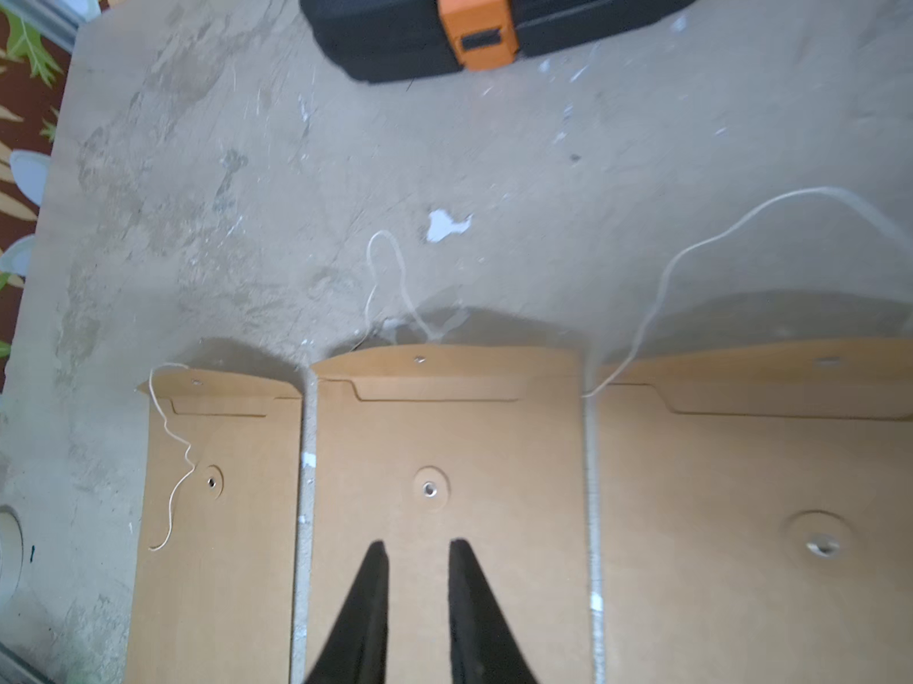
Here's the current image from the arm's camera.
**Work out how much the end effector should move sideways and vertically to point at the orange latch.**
3.3 centimeters right and 14.3 centimeters up

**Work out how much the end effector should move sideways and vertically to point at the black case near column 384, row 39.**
2.2 centimeters left and 14.0 centimeters up

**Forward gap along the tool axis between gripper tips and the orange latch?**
21.4 centimeters

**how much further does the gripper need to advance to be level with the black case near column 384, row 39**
23.9 centimeters

